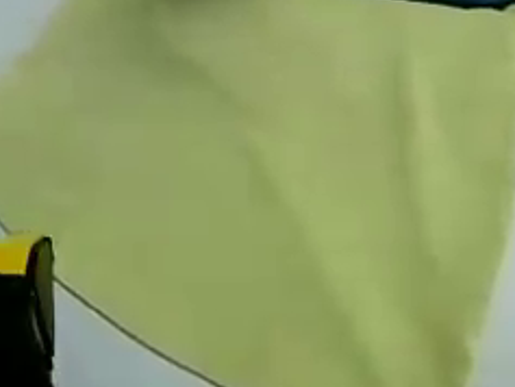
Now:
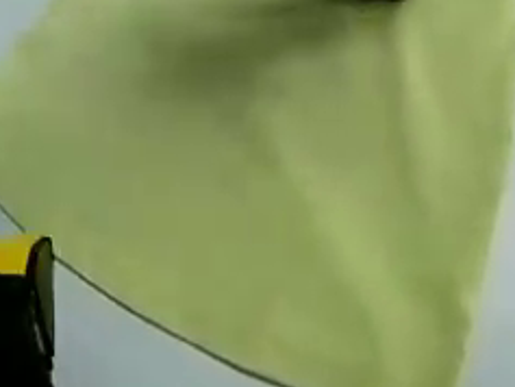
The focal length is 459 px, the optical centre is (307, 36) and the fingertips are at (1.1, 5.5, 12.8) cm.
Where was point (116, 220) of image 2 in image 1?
[114, 243]
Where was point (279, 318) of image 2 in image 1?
[276, 347]
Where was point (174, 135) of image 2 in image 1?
[173, 158]
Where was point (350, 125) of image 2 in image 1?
[352, 155]
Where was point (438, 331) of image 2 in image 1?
[437, 368]
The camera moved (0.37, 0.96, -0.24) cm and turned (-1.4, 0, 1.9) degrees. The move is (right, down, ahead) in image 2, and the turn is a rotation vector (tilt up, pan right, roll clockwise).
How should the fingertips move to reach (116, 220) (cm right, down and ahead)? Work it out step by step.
In image 1: (114, 243)
Lens distortion: too large to triangulate
Estimated depth: about 19.2 cm
Right of the camera: about -9.1 cm
Down from the camera: about 8.8 cm
From the fingertips = (right, down, depth) - fingertips = (-9.1, 8.8, 19.2) - (1.1, 5.5, 12.8) = (-10.2, 3.3, 6.4) cm
Is that point where the fingertips would close? no
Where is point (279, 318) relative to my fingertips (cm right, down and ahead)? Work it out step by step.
In image 1: (276, 347)
Lens distortion: too large to triangulate
Estimated depth: about 14.9 cm
Right of the camera: about -1.1 cm
Down from the camera: about 10.6 cm
From the fingertips = (right, down, depth) - fingertips = (-1.1, 10.6, 14.9) - (1.1, 5.5, 12.8) = (-2.2, 5.1, 2.1) cm
Is that point where the fingertips would close? no
